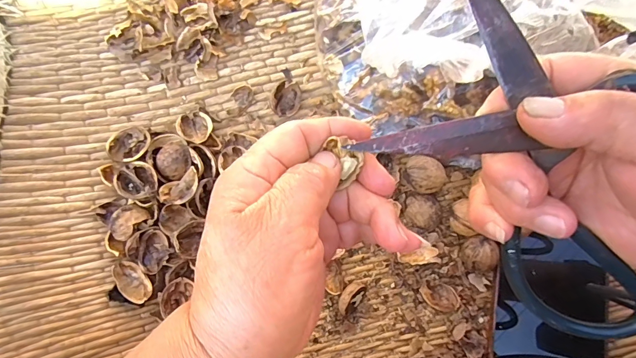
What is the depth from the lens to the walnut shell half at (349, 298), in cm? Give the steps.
Edge pixels: (361, 282), (339, 311)
True span across the view ≈ 3.1 cm
Span in the image = √((361 - 339)² + (311 - 282)²) = 36 px
Focal length ≈ 370 px
Depth = focal length · true span / span in the image = 370 · 3.1 / 36 = 31.9 cm
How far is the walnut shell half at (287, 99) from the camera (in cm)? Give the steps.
Edge pixels: (285, 80), (285, 117)
True span across the view ≈ 3.3 cm
Span in the image = 117 - 80 = 37 px
Depth = focal length · true span / span in the image = 370 · 3.3 / 37 = 33.0 cm
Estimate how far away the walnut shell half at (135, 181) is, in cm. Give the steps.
Edge pixels: (112, 180), (158, 180)
True span across the view ≈ 3.7 cm
Span in the image = 158 - 112 = 46 px
Depth = focal length · true span / span in the image = 370 · 3.7 / 46 = 29.8 cm
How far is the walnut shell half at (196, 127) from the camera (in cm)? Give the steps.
Edge pixels: (175, 127), (213, 127)
True span across the view ≈ 3.4 cm
Span in the image = 213 - 175 = 38 px
Depth = focal length · true span / span in the image = 370 · 3.4 / 38 = 33.1 cm
